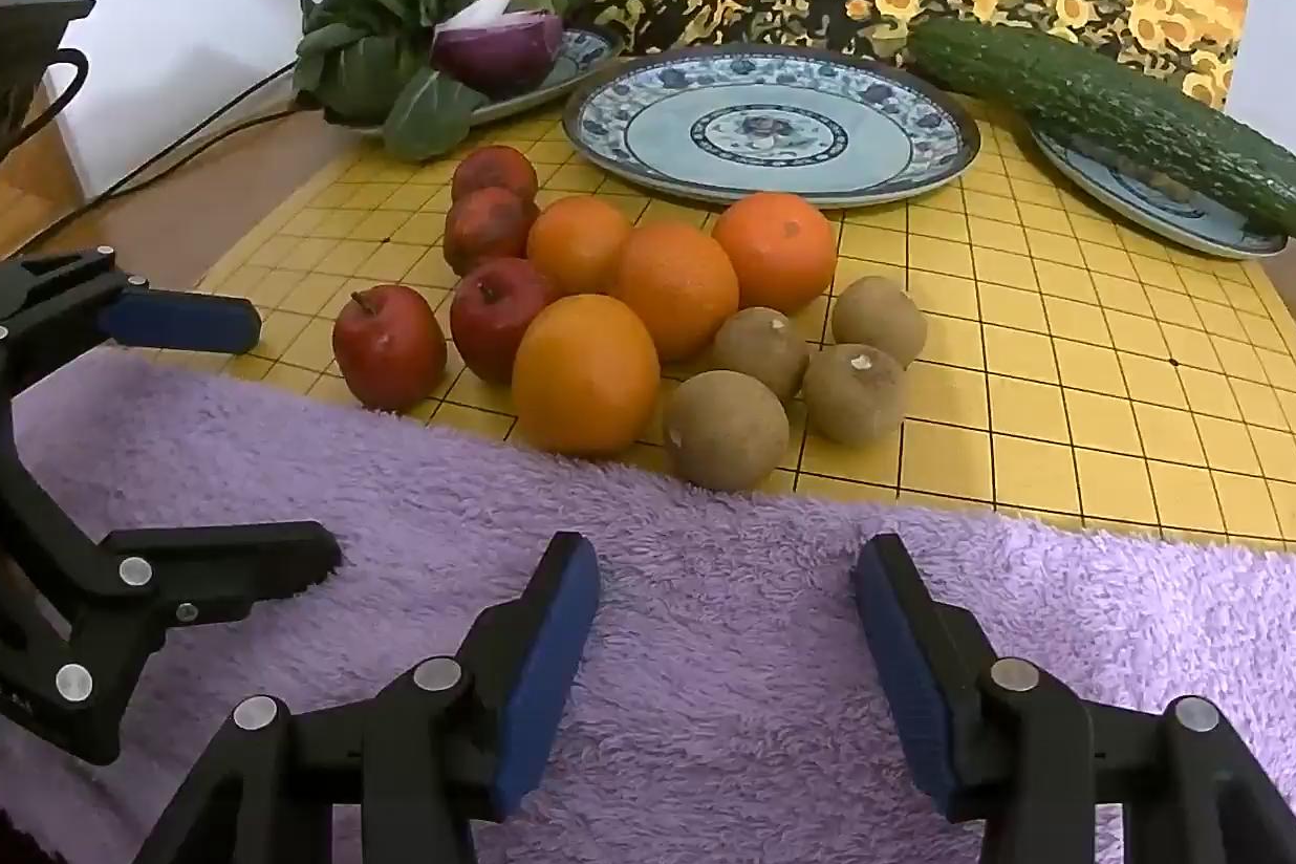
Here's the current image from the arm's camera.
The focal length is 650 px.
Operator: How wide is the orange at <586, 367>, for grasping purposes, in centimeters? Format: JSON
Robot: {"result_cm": 3.3}
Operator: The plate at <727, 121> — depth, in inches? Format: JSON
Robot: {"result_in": 10.9}
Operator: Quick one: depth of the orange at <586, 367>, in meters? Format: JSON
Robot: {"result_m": 0.133}
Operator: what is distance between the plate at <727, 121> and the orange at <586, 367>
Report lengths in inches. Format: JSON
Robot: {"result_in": 7.4}
